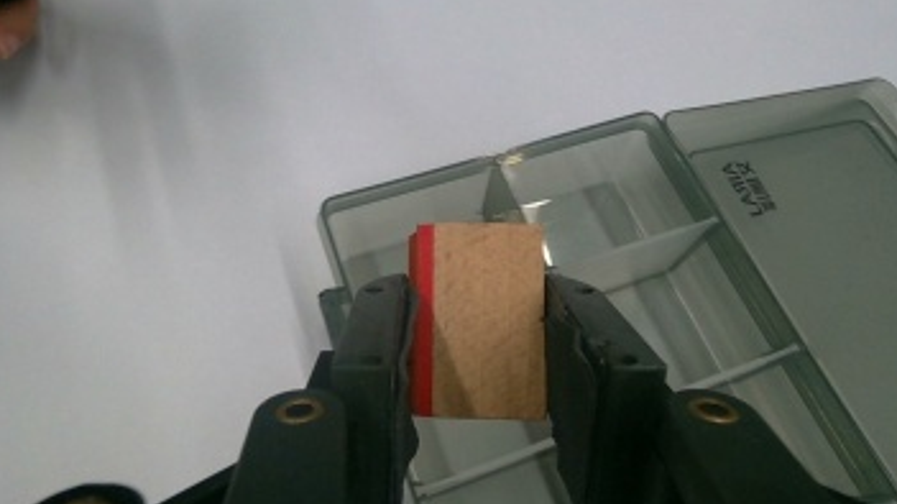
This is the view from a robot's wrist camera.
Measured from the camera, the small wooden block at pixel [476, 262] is 8.4 cm away.
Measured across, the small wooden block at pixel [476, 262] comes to 1.9 cm.
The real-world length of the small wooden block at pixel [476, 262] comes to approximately 2.9 cm.
